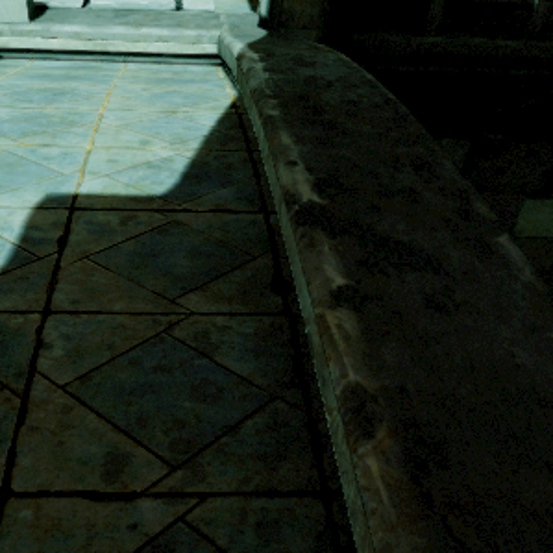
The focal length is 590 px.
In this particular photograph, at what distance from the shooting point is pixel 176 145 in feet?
11.6

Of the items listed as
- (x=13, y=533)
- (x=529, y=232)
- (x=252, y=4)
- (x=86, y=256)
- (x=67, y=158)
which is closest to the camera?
(x=13, y=533)

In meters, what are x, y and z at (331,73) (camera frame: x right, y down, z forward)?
(0.30, -1.20, 3.87)

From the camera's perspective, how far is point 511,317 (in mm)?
1886

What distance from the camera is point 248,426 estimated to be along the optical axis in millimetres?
1810

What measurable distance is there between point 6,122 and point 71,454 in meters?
2.69

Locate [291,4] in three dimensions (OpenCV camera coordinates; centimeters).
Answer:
(9, -248, 600)

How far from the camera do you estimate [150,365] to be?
196 centimetres

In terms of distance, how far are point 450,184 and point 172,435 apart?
1.56 metres

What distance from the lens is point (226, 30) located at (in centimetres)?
609

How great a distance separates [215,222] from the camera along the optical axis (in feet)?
9.08

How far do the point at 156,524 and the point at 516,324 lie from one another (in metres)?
1.20

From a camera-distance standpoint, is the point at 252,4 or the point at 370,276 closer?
the point at 370,276

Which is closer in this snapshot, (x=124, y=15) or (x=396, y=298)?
(x=396, y=298)

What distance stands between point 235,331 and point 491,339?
0.84 metres

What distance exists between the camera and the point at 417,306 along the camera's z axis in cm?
187

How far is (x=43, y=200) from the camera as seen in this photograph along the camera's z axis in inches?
109

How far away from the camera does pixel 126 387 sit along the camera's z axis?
6.13 feet

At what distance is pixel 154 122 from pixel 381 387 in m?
2.82

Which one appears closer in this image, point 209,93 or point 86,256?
point 86,256

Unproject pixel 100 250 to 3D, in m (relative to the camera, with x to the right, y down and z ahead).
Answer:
(-0.75, -0.10, 2.48)

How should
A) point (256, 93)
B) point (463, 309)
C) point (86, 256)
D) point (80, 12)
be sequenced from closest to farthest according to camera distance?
point (463, 309) < point (86, 256) < point (256, 93) < point (80, 12)

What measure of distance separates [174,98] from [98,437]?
329 cm
